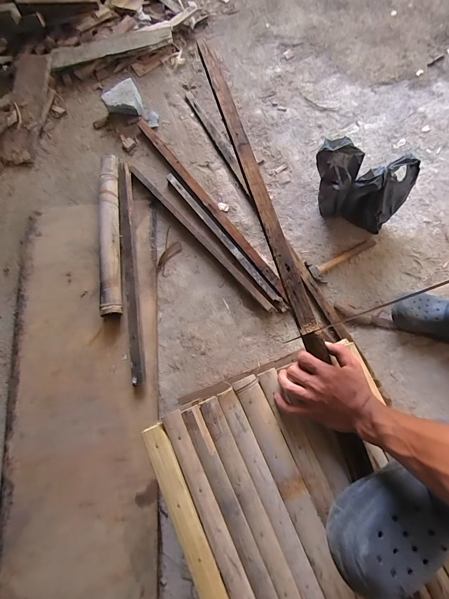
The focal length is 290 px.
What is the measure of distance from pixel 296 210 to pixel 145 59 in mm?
830

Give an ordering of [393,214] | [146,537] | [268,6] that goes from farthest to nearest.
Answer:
1. [268,6]
2. [393,214]
3. [146,537]

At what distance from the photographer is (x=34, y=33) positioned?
43.46 inches

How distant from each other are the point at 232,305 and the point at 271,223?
43.9 centimetres

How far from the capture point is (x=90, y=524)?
78.9 centimetres

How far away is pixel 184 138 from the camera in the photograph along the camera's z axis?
1.075 meters

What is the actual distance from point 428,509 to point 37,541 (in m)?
0.963

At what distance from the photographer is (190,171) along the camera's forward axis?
103.4 centimetres

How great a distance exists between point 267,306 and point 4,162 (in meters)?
1.089

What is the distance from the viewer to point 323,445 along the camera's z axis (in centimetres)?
46.0

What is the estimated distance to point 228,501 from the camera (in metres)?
0.446

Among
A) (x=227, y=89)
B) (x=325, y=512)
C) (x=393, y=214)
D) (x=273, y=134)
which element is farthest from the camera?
(x=273, y=134)

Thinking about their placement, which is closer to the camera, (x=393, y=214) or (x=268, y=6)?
(x=393, y=214)

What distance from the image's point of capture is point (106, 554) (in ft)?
2.524

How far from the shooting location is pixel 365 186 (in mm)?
821

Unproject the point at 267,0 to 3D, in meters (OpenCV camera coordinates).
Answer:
(0.182, -1.275, 1.259)

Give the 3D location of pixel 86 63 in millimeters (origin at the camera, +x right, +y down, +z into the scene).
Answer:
(-517, -881, 1101)

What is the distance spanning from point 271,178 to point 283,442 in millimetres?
901

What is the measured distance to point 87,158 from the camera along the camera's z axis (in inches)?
42.37

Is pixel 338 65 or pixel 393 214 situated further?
pixel 338 65

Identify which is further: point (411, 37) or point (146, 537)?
point (411, 37)

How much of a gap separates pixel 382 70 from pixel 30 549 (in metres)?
1.984

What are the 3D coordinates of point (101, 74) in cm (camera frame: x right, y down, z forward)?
(-47.2, -86.4, 113.1)
